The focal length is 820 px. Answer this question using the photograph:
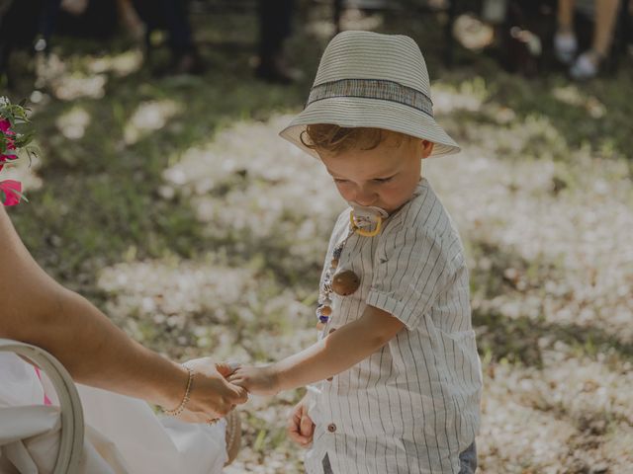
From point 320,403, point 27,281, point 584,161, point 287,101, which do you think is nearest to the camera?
point 27,281

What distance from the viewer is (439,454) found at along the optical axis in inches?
69.4

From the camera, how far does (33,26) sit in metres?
5.32

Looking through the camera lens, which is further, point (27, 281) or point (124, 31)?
point (124, 31)

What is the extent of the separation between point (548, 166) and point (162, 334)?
2.34m

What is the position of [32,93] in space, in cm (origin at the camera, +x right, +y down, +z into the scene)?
(-186, -94, 532)

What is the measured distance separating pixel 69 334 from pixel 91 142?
10.9ft

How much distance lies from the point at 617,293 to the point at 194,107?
298cm

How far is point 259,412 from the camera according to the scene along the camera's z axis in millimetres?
2693

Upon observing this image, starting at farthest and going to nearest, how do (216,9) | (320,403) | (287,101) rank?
(216,9)
(287,101)
(320,403)

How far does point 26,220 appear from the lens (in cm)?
385

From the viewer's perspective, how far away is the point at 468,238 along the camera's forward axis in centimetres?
373

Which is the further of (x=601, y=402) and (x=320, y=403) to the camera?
(x=601, y=402)

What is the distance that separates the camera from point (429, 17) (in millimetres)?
7379

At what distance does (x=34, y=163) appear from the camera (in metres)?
4.39

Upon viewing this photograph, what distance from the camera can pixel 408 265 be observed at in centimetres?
166

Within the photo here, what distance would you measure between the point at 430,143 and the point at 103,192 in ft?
8.88

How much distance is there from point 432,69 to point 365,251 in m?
4.56

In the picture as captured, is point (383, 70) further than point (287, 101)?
No

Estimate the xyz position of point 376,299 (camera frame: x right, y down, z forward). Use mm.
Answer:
(121, 127, 1656)

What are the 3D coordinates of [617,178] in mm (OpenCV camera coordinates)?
(1546, -302, 4188)

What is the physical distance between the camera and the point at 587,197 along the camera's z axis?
159 inches

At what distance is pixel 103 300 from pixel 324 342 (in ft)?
5.88
